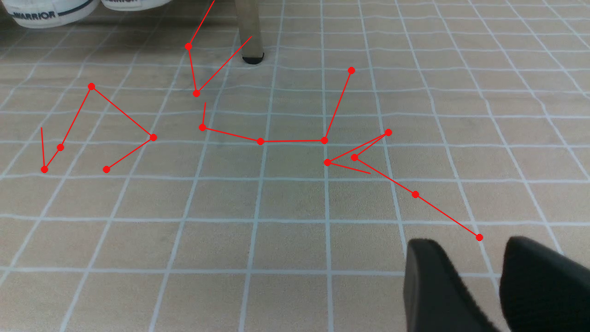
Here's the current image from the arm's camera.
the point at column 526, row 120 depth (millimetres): 354
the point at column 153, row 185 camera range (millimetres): 306
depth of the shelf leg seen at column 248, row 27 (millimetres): 404
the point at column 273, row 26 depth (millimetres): 485
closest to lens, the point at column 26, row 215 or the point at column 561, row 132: point at column 26, row 215
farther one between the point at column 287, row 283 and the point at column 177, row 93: point at column 177, row 93
